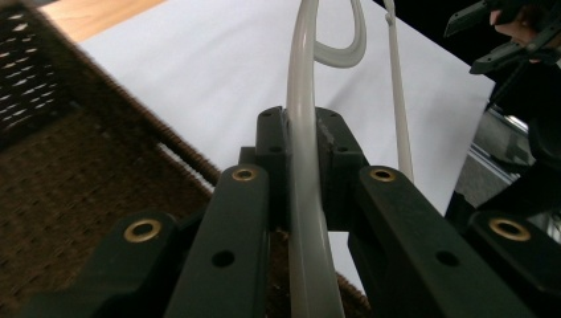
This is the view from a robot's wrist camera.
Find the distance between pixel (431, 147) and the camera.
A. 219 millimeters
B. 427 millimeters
B. 427 millimeters
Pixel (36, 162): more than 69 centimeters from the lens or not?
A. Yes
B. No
B. No
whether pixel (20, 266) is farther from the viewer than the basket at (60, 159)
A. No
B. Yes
A. No
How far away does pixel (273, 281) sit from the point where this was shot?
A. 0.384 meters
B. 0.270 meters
B. 0.270 meters
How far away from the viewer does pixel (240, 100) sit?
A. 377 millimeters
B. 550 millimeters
A. 377 millimeters
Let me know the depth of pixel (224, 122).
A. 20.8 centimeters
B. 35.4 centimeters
B. 35.4 centimeters
